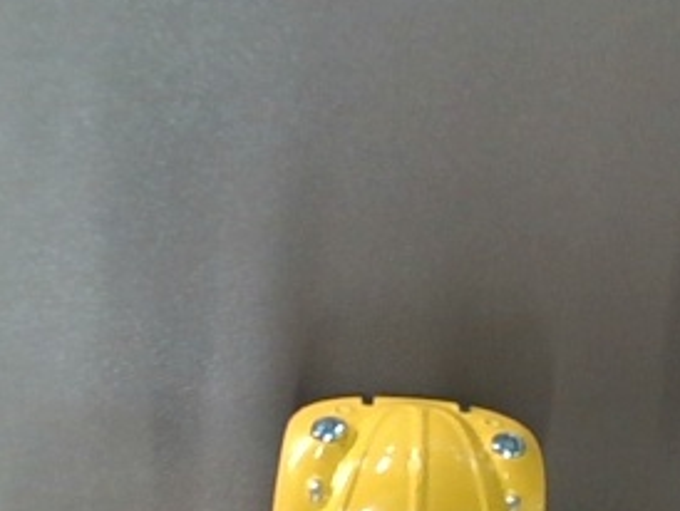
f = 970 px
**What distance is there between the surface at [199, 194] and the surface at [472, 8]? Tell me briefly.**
The Euclidean distance from the surface at [199, 194] to the surface at [472, 8] measures 6 centimeters.

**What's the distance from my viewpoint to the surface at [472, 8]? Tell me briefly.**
The estimated depth of the surface at [472, 8] from the camera is 18 centimeters.

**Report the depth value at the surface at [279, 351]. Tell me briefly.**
The camera is separated from the surface at [279, 351] by 18 centimeters.

